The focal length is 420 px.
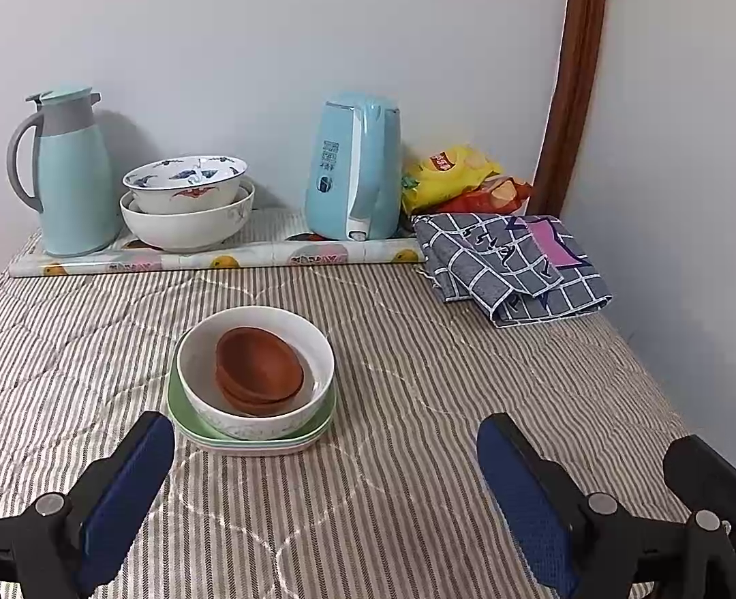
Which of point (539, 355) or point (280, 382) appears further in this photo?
point (539, 355)

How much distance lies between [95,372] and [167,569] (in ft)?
0.742

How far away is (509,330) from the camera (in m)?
0.512

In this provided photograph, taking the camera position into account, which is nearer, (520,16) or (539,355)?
(539,355)

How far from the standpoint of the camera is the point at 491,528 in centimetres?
29.8

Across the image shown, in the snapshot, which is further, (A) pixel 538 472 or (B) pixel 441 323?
(B) pixel 441 323

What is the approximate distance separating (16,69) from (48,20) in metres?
0.099

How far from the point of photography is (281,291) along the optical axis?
51.4 cm

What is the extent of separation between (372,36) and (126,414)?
0.637 metres

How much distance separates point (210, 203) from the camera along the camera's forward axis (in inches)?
19.94

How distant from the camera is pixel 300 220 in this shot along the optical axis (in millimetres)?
672

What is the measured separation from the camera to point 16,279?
1.463ft

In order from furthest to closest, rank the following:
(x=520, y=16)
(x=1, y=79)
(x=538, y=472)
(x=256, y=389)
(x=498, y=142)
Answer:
(x=498, y=142)
(x=520, y=16)
(x=1, y=79)
(x=256, y=389)
(x=538, y=472)

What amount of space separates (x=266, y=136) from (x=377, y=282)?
311 millimetres

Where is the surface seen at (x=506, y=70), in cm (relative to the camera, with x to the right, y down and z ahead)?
(26.7, -42.4, 67.1)

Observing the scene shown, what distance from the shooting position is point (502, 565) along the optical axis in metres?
0.272

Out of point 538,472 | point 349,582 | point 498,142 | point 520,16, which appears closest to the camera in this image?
point 538,472

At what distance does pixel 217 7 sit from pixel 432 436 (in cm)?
64.6

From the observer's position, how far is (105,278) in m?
0.483

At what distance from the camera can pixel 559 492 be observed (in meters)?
0.079

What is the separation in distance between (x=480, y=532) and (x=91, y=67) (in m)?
0.780

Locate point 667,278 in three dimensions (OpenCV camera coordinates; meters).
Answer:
(0.500, -0.036, 0.565)

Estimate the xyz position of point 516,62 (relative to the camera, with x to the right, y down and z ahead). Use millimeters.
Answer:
(290, -443, 665)
